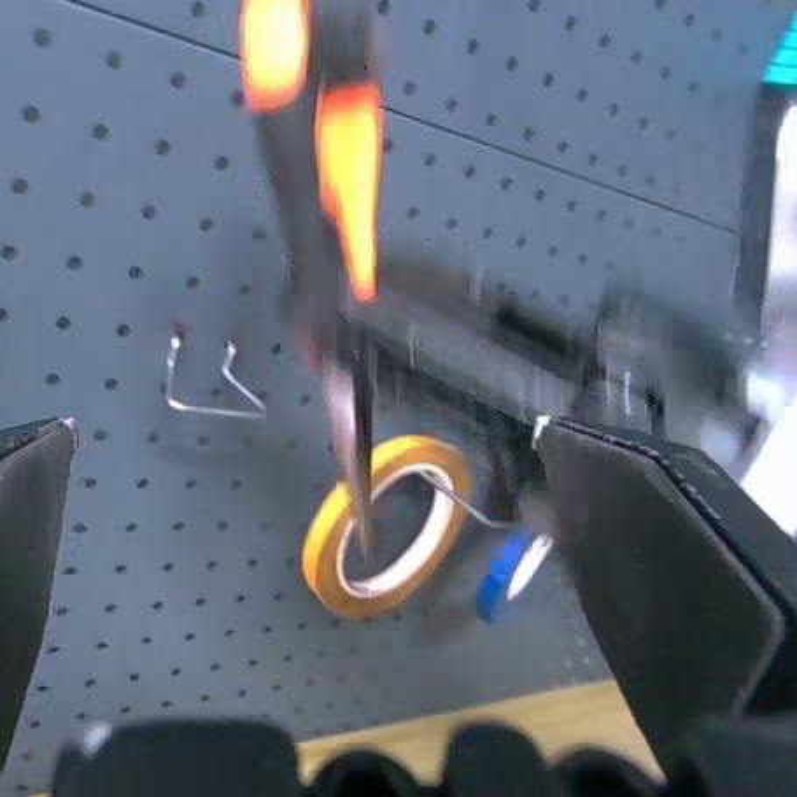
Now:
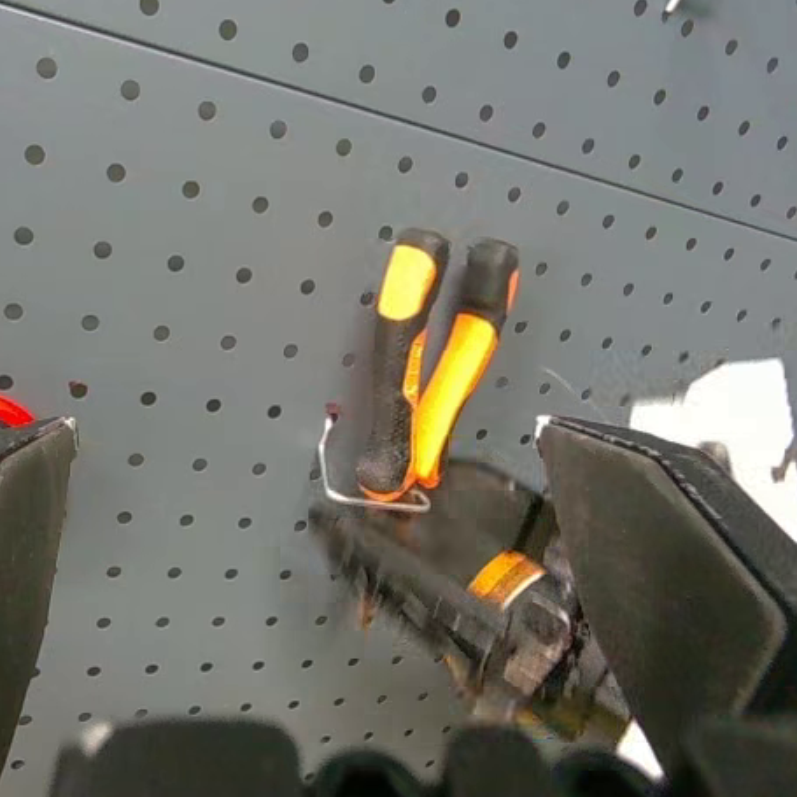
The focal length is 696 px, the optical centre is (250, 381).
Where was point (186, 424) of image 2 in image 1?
[38, 341]
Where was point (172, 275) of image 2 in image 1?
[16, 197]
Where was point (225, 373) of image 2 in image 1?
[73, 291]
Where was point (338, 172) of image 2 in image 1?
[174, 102]
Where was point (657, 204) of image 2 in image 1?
[473, 145]
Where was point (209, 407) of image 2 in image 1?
[59, 324]
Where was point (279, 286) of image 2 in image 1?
[122, 210]
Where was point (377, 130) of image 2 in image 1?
[209, 64]
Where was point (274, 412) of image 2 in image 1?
[123, 331]
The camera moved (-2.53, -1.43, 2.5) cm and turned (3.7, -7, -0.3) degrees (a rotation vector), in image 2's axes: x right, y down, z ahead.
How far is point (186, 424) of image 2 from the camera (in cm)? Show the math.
Match in image 1: (38, 341)
Lens distortion: small
With the camera's turn undone = (38, 341) rotated by (-3.7, 7, 0.3) degrees = (128, 386)
Disparity in x = 128 - 186 = -58 px
Pixels from centre = 128 - 250 = -122 px
Depth = (focal length * move right - pixels from centre * move ahead) / disparity = (696 * (-2.53) - (-122) * 2.5) / (-58) = (-1760.88 - (-305)) / (-58) = -1455.88 / (-58) = 25.1 cm
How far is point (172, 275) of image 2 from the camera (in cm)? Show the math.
Match in image 1: (16, 197)
Lens distortion: small
With the camera's turn undone = (16, 197) rotated by (-3.7, 7, 0.3) degrees = (111, 249)
Disparity in x = 111 - 172 = -61 px
Pixels from centre = 111 - 250 = -139 px
Depth = (focal length * move right - pixels from centre * move ahead) / disparity = (696 * (-2.53) - (-139) * 2.5) / (-61) = (-1760.88 - (-347.5)) / (-61) = -1413.38 / (-61) = 23.2 cm
